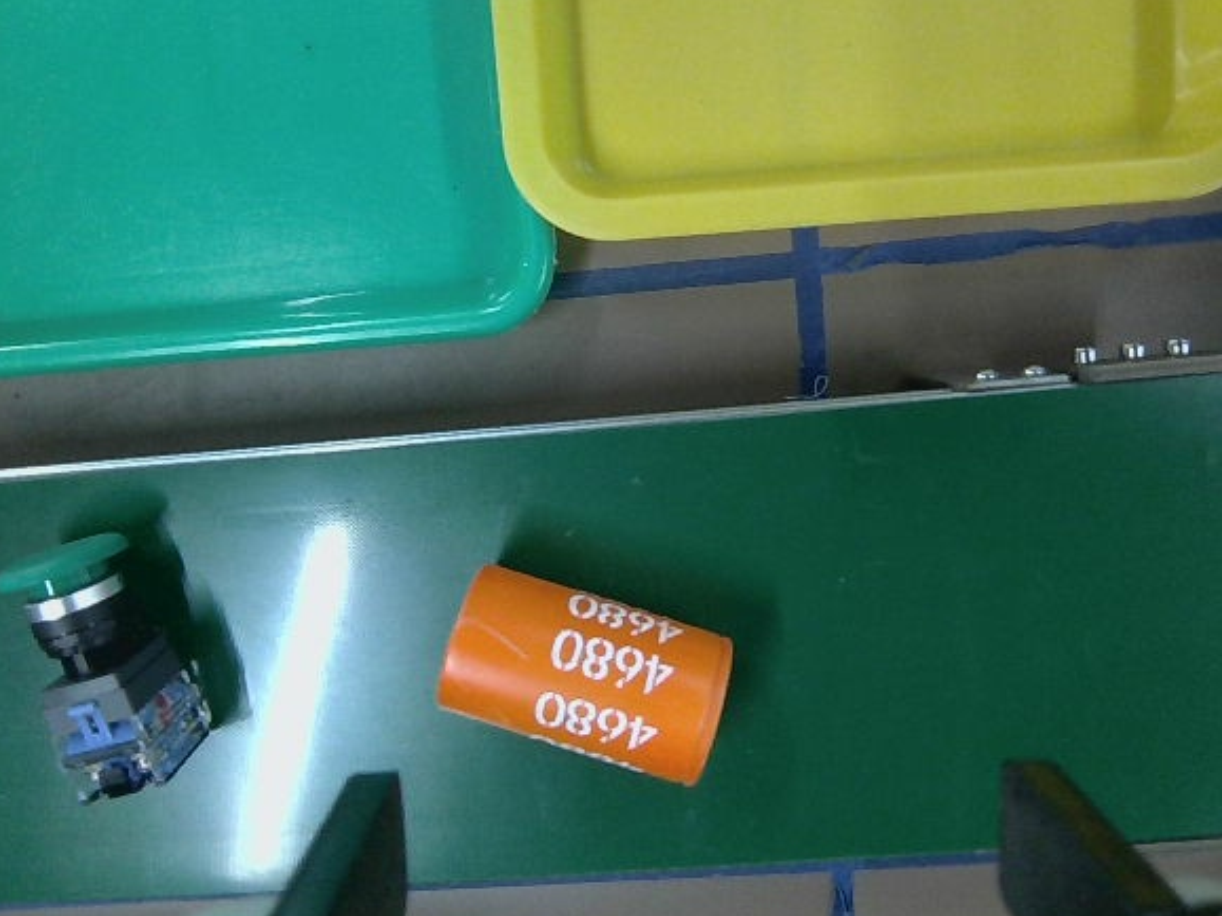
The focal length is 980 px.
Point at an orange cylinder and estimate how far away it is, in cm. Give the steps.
Location: (592, 676)
Edges: (452, 631), (718, 715)
Size in pixels = √((718 − 452)² + (715 − 631)²) = 279 px
Physical size ≈ 8.2 cm
Distance from the camera = focal length × physical size / size in pixels = 980 × 8.2 / 279 = 28.8 cm
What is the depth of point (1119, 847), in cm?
11.7
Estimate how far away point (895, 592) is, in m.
0.310
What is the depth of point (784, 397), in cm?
37.4
